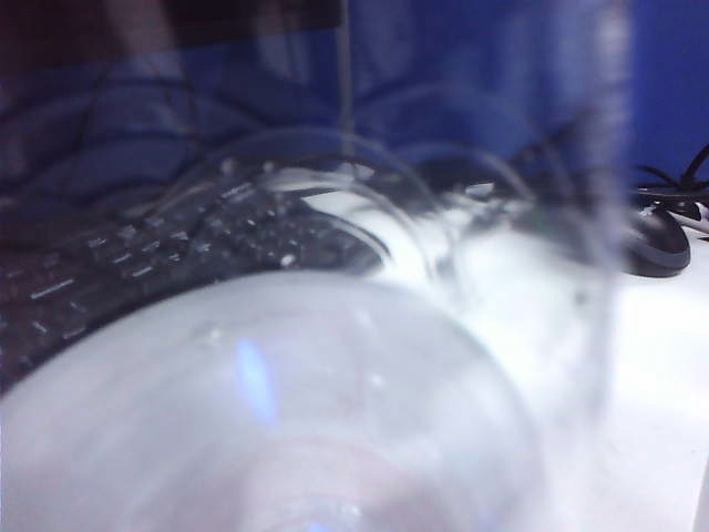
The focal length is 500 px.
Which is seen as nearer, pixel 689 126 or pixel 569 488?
pixel 569 488

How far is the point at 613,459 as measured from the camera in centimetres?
19.5

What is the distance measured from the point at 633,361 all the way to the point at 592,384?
29mm

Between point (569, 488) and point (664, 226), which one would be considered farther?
point (664, 226)

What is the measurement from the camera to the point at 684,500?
17.8 cm

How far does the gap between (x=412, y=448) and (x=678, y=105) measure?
0.374 metres

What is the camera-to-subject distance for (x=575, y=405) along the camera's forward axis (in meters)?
0.220

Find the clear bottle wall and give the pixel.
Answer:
[332,399]

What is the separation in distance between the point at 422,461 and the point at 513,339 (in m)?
0.083

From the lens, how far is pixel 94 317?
0.769ft

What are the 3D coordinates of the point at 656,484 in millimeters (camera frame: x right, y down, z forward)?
(107, 80, 184)

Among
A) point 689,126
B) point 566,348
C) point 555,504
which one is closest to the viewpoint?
point 555,504

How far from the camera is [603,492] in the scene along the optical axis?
182 mm

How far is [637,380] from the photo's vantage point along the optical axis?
23.2cm

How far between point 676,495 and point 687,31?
392 mm

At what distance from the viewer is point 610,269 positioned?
1.039 feet

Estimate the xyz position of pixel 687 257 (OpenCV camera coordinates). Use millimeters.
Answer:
(193, -6, 302)

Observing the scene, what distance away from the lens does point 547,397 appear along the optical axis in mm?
223
